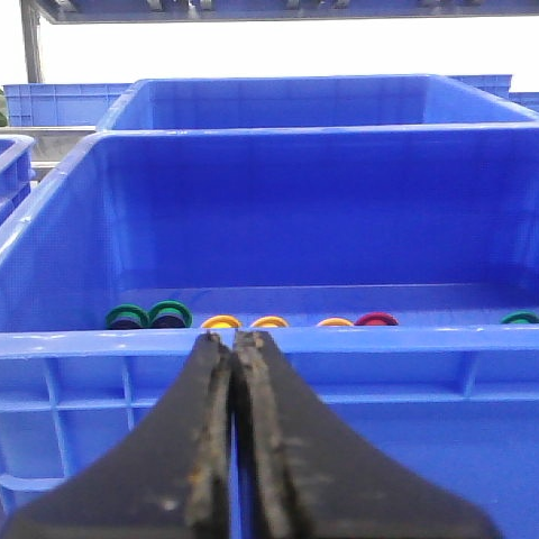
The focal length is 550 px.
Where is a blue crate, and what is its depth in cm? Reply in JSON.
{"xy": [392, 100], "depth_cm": 77.2}
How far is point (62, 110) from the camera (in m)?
1.294
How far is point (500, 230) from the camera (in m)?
0.526
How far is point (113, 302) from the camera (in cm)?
50.5
